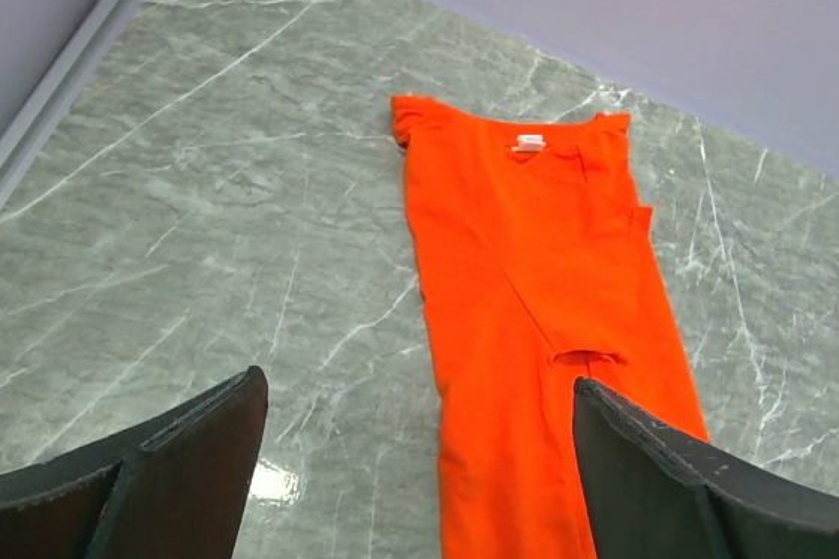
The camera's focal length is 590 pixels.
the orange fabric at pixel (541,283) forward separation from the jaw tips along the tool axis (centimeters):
24
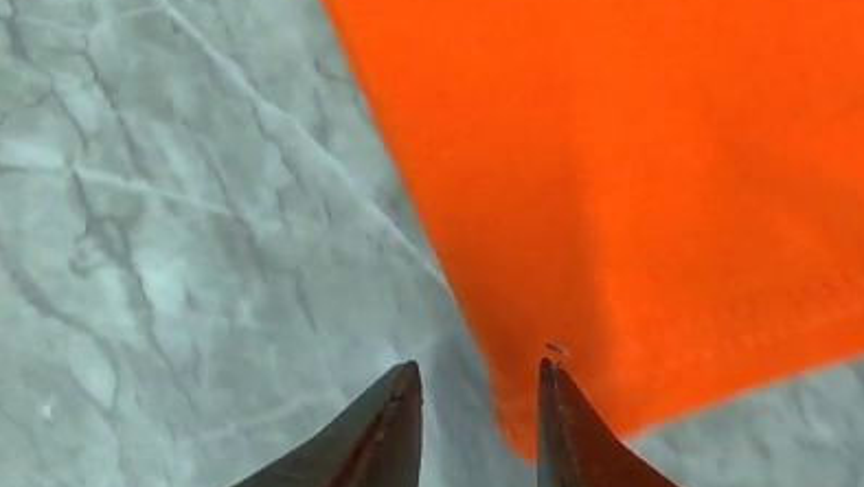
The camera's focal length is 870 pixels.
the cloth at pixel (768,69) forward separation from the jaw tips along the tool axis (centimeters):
3
